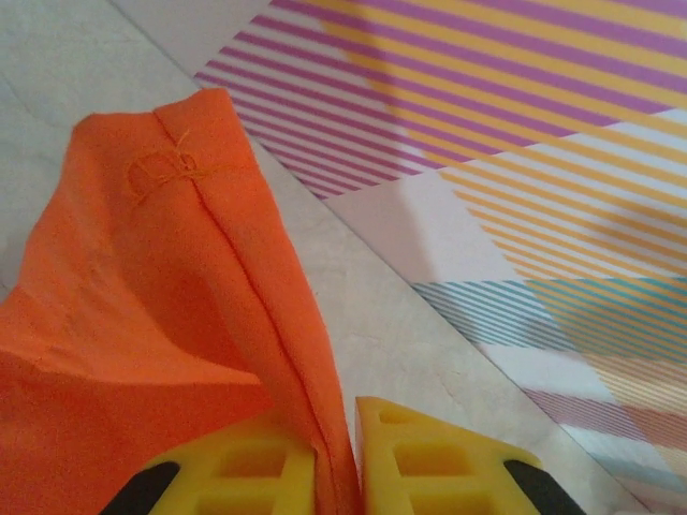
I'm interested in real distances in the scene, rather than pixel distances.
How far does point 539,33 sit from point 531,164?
5.0cm

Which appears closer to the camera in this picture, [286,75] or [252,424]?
[252,424]

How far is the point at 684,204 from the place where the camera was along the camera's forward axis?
0.141 meters

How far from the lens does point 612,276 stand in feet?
0.618

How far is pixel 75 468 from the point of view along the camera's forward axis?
0.132m

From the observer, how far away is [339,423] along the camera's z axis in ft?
0.214

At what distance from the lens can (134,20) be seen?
171 millimetres

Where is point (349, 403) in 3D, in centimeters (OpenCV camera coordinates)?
(0.7, 8.3, 24.1)

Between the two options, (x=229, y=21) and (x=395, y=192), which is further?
(x=395, y=192)

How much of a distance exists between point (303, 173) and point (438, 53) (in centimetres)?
10.2

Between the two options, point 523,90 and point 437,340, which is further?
point 437,340

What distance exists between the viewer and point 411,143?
16.9cm

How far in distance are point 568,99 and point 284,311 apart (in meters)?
0.115

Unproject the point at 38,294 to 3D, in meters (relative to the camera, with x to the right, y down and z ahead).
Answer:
(-0.088, 0.010, 0.122)

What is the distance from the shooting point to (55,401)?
128 mm

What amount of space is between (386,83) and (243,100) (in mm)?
71

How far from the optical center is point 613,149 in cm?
13.4

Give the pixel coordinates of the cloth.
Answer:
[162, 323]
